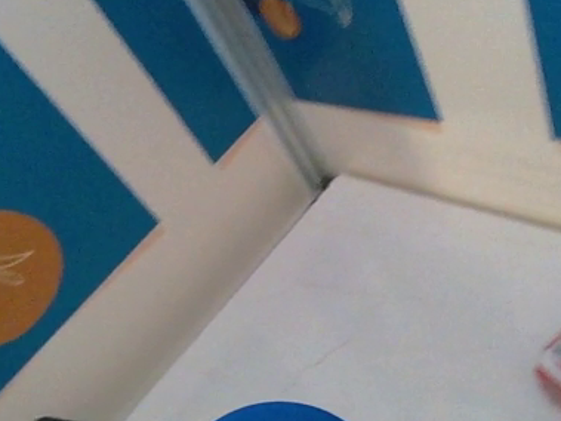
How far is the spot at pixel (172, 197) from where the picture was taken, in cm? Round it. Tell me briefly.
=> The camera depth at the spot at pixel (172, 197) is 78cm.
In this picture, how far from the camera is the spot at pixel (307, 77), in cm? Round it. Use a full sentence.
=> The photo places the spot at pixel (307, 77) at a depth of 76cm.
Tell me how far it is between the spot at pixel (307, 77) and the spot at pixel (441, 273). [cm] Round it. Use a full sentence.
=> From the spot at pixel (307, 77) to the spot at pixel (441, 273) it is 30cm.
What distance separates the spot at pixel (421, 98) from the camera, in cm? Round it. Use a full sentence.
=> The camera is separated from the spot at pixel (421, 98) by 64cm.
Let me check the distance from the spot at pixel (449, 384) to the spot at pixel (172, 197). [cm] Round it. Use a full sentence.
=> The spot at pixel (172, 197) lies at a distance from the spot at pixel (449, 384) of about 42cm.
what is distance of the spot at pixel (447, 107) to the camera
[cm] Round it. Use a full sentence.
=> The camera sees the spot at pixel (447, 107) at a depth of 62cm.
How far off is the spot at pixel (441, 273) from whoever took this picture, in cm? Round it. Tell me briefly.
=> The spot at pixel (441, 273) is at a depth of 66cm.
